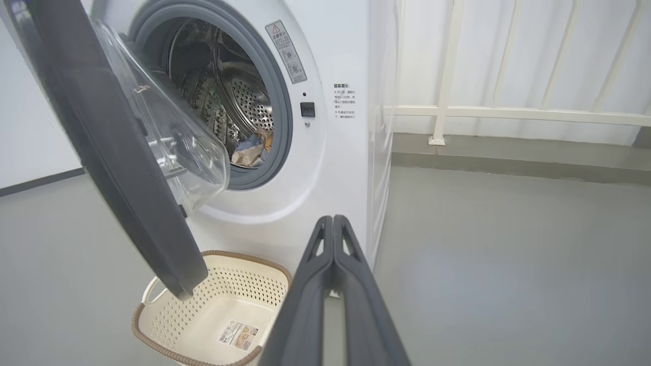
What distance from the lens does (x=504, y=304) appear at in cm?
53.2

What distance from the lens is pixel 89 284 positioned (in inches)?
26.56

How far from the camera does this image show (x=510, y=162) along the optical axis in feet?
3.205

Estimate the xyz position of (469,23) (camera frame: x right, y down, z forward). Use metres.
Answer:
(0.517, -0.573, 0.880)

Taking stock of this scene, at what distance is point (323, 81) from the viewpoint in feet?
1.036

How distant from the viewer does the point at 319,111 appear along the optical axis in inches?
13.97

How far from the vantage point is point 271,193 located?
1.550ft

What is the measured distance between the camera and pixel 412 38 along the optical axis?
3.121ft

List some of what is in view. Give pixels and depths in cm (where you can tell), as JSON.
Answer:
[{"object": "grey gasket", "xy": [285, 127], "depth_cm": 38.5}, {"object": "steel drum", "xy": [249, 101]}]

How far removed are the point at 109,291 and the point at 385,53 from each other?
0.877 meters

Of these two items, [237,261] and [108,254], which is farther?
[108,254]

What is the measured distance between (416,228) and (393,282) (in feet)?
0.723

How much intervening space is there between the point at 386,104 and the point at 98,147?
41.5cm

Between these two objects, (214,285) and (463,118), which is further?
(463,118)

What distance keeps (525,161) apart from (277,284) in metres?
1.021

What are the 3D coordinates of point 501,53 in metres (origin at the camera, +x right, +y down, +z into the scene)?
(0.646, -0.473, 0.898)

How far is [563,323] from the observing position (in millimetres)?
480

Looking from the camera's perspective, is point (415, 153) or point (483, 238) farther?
point (415, 153)
